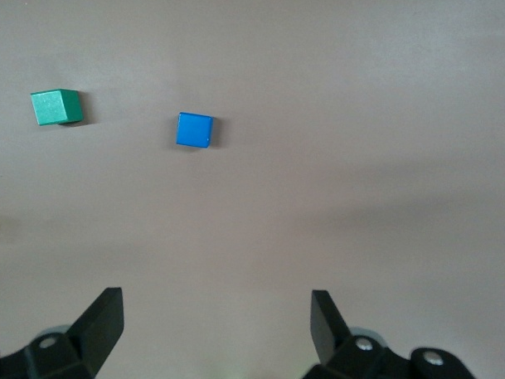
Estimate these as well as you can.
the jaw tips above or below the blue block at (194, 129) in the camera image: below
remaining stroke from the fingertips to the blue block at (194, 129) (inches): 13.7
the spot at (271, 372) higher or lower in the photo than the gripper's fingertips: lower
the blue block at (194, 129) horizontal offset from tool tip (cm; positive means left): 5.9
